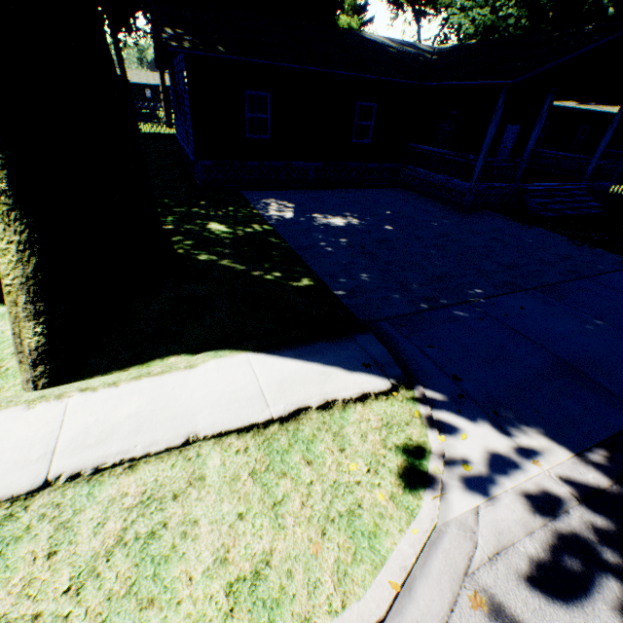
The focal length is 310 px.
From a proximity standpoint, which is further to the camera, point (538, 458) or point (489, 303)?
point (489, 303)

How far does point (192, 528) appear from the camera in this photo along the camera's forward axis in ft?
8.93

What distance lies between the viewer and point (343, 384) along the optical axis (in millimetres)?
4281

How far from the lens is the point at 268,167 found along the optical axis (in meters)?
13.9

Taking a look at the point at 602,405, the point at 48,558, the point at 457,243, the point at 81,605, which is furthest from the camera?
the point at 457,243

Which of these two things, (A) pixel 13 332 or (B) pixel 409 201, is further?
(B) pixel 409 201

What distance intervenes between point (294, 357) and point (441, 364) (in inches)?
89.7

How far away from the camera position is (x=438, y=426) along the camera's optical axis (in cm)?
388

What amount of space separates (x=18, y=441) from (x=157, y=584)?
86.6 inches

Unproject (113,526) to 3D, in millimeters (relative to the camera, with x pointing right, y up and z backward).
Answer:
(-1710, -1853, -2689)

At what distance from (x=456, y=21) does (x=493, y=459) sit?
173 feet

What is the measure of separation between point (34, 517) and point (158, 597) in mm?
1353

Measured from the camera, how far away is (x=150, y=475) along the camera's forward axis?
10.1ft

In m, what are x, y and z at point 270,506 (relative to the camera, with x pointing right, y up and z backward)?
(-0.39, -1.82, -2.91)

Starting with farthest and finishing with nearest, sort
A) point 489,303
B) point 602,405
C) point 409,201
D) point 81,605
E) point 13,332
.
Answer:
point 409,201 > point 489,303 > point 602,405 > point 13,332 > point 81,605

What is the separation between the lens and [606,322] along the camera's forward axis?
625cm

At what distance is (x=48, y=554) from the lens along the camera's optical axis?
250cm

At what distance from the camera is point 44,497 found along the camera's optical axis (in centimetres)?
283

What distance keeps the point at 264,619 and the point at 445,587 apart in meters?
1.48

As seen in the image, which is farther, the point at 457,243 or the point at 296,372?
the point at 457,243

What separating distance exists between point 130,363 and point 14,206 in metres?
2.47

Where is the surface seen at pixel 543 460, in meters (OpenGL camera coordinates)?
(2.69, -1.73, -3.61)

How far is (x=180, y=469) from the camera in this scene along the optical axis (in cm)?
314
